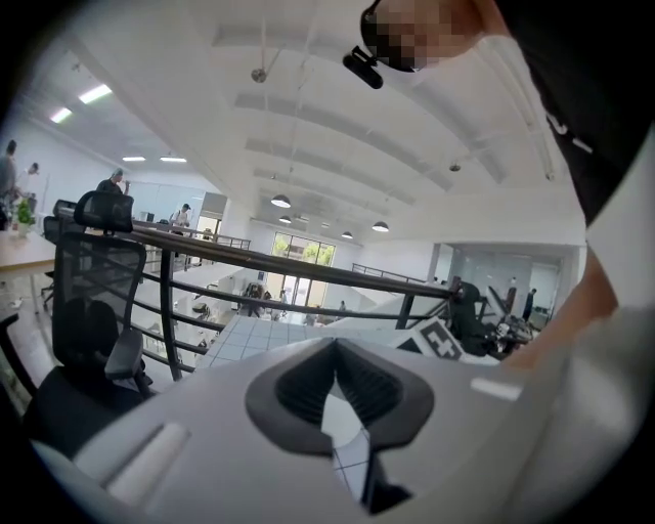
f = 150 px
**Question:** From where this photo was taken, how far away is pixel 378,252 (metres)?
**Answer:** 6.043 metres

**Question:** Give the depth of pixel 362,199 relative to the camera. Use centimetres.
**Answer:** 537.8 centimetres

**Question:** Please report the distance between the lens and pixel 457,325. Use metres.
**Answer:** 0.748 metres

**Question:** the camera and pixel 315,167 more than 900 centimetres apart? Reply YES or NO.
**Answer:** NO

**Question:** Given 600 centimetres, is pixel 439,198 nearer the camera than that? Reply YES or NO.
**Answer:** YES

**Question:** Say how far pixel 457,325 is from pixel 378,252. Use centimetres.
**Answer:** 547.4 centimetres

